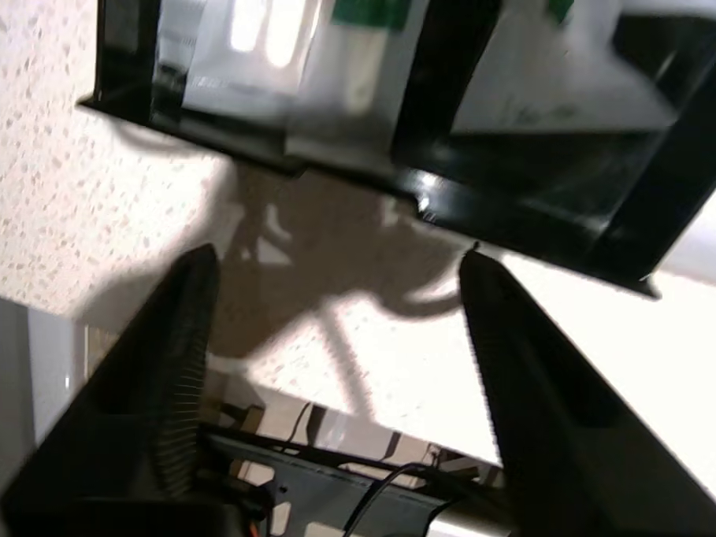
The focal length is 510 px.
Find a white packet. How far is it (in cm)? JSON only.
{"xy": [253, 40], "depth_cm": 18.3}
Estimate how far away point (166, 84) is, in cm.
20.4
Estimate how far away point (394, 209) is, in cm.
23.5
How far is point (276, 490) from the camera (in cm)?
39.1
